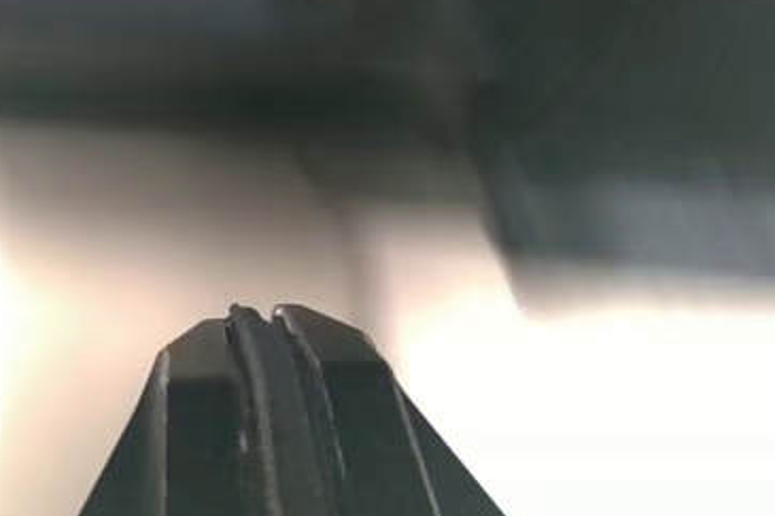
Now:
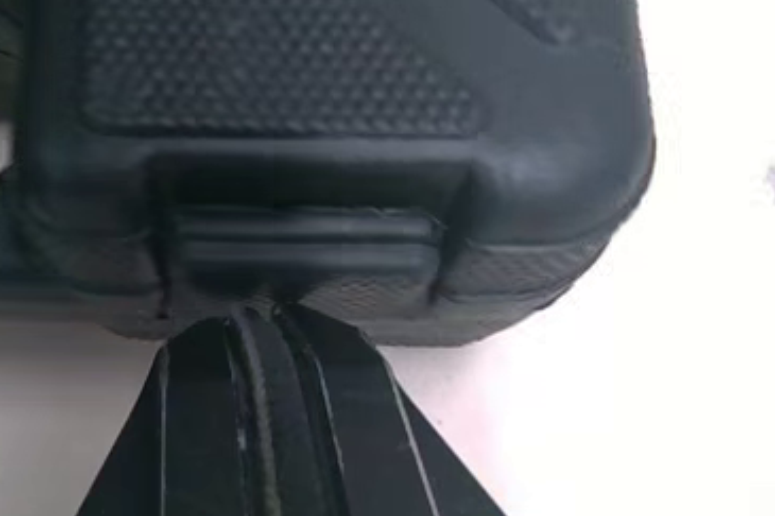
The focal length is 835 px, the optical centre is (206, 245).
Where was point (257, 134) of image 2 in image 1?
moved
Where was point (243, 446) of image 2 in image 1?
on the gripper
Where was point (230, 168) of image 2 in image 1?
moved
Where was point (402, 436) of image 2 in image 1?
on the gripper
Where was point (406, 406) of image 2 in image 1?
on the gripper
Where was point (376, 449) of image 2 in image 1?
on the gripper
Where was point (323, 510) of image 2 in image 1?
on the gripper
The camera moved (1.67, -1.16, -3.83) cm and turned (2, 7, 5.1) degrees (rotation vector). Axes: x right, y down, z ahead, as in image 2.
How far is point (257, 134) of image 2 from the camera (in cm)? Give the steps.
In image 1: it moved, so can't triangulate
Depth by eye ≈ 8.1 cm
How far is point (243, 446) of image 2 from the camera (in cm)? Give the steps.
In image 1: it moves with the camera, so can't triangulate
Depth by eye ≈ 6.6 cm
